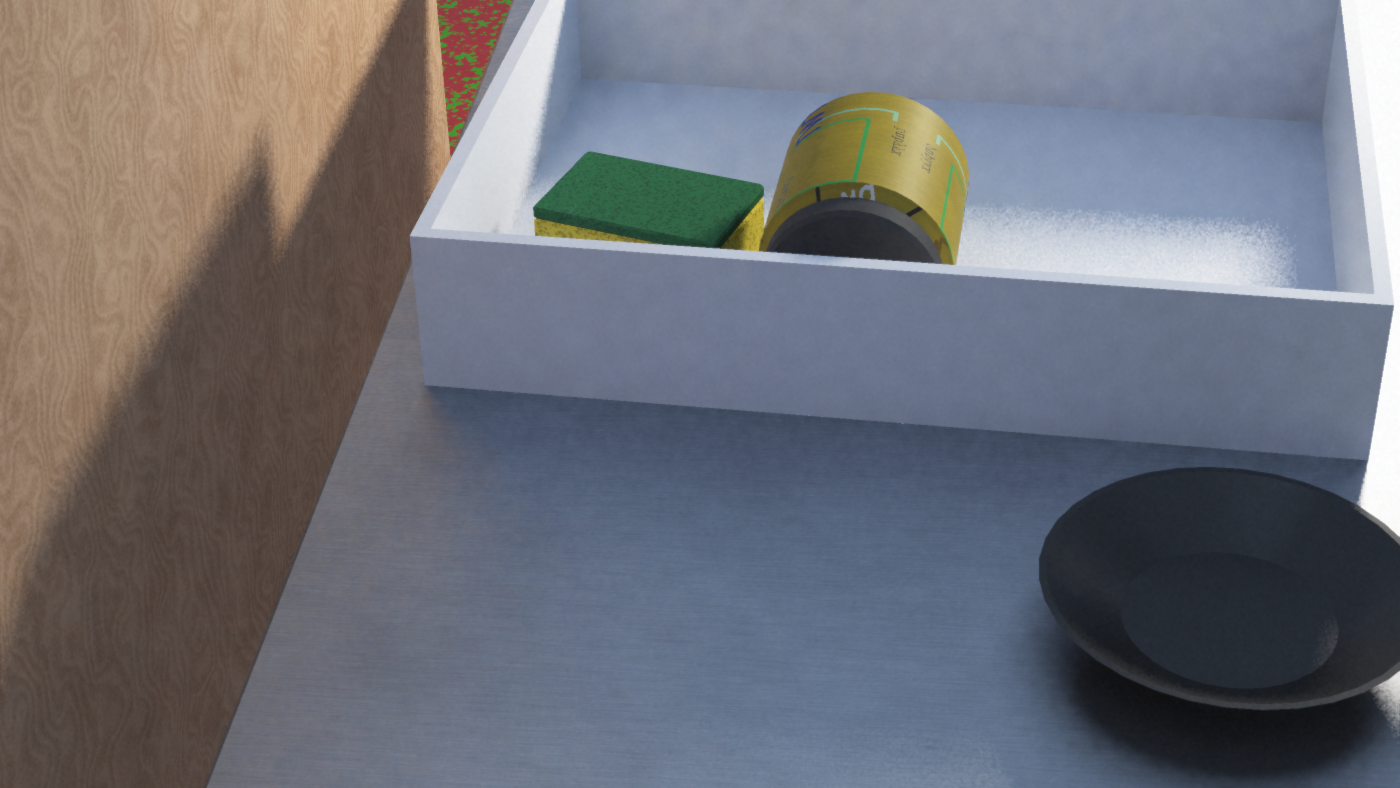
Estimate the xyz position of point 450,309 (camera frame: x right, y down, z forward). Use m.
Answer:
(-0.106, -0.036, 1.023)

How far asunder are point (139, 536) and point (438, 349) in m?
0.154

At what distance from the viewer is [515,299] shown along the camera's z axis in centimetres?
101.4

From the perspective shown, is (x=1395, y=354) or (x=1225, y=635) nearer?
(x=1225, y=635)

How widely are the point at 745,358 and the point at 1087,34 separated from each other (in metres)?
0.321

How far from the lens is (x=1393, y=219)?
1148 millimetres

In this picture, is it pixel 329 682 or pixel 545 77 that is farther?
pixel 545 77

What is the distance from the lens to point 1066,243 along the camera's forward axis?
1.130m

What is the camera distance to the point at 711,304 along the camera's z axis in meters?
0.999

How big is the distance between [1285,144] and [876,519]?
1.231ft

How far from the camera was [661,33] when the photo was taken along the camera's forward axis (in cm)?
126.0

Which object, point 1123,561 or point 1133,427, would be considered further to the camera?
point 1133,427

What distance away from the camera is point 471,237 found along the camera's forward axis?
1003 mm

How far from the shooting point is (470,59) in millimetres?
2698

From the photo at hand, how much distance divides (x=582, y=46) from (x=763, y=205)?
0.673 feet

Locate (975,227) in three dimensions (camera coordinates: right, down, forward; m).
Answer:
(0.131, -0.079, 1.144)

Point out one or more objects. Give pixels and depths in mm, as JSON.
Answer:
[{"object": "plate", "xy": [1228, 587], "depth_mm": 914}]

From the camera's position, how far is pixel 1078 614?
0.884 meters
